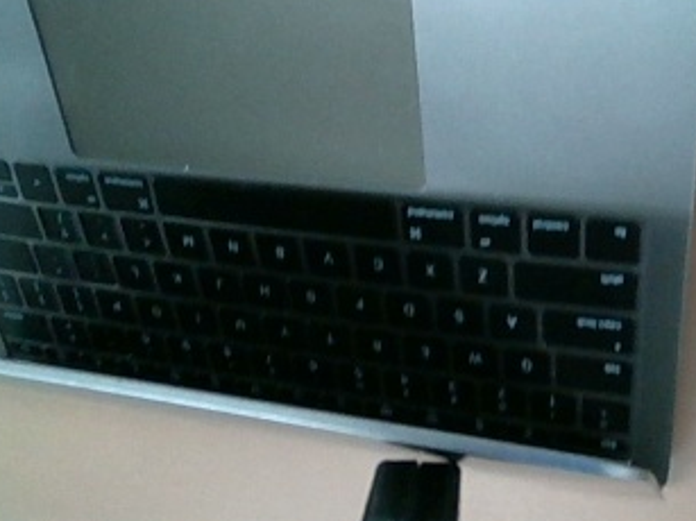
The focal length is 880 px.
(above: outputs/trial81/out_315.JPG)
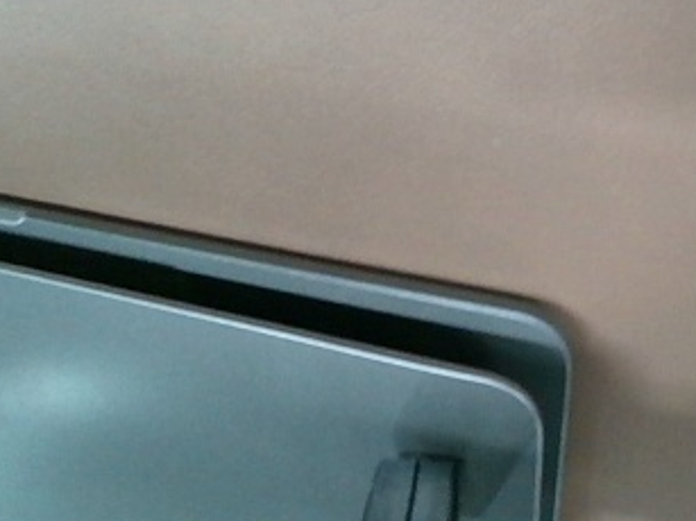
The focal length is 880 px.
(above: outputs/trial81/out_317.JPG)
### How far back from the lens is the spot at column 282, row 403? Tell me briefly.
About 0.176 m.

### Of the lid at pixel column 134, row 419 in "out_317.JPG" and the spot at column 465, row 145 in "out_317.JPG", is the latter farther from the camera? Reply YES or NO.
NO

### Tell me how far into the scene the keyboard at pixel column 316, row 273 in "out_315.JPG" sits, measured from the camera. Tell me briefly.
Estimated at 0.320 m.

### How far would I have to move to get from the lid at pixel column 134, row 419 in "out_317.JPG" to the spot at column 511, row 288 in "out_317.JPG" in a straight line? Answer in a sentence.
They're about 0.086 m apart.

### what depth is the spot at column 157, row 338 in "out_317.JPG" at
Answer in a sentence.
It's roughly 0.183 m from the lens.

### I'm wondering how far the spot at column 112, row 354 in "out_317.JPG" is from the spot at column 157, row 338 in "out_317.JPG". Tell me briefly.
Around 0.014 m, point to point.

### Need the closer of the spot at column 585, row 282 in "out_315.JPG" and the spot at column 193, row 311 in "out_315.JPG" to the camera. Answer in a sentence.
The spot at column 585, row 282 in "out_315.JPG" is nearer the lens.

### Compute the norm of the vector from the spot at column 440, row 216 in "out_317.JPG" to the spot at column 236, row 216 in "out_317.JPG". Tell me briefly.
Roughly 0.046 m in a straight line.

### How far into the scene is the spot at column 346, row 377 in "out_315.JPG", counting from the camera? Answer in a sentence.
I'd say 0.344 m.

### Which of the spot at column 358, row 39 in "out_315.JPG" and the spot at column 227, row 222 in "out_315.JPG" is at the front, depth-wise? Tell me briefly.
Closer: the spot at column 358, row 39 in "out_315.JPG"

